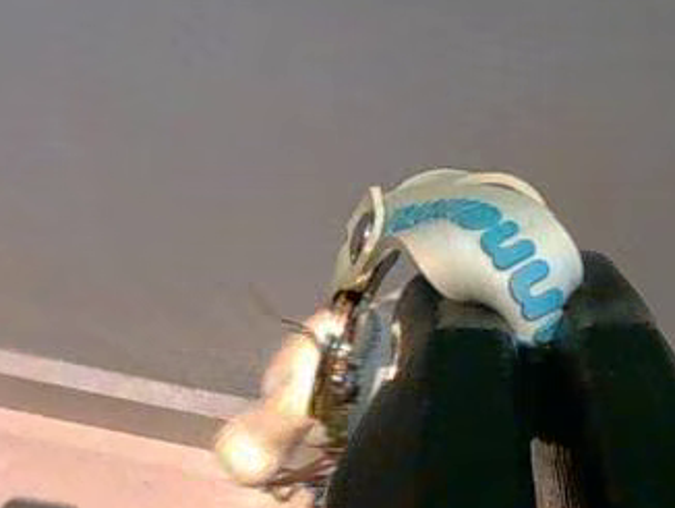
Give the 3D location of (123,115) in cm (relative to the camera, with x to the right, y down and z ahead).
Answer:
(-8.9, -5.8, 36.4)

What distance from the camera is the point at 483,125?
1.031ft

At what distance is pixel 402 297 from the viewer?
94 mm

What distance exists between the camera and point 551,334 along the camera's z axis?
0.08m

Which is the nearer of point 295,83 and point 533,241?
point 533,241

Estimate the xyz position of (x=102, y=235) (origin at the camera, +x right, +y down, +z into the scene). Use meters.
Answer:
(-0.123, -0.009, 0.461)

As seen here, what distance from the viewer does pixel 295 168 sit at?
0.37 metres

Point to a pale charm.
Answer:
[290,403]

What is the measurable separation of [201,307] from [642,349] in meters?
0.46

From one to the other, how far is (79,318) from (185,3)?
0.33m

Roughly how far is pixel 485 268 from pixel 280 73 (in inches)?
9.84

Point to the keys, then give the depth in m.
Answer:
(479, 231), 0.082 m

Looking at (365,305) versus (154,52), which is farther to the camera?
(154,52)

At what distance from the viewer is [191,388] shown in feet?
2.14

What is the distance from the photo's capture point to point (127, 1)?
304mm

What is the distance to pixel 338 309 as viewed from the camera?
11.5cm

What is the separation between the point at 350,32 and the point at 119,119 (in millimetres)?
125

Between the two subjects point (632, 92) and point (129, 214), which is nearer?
point (632, 92)

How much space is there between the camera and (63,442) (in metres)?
0.73
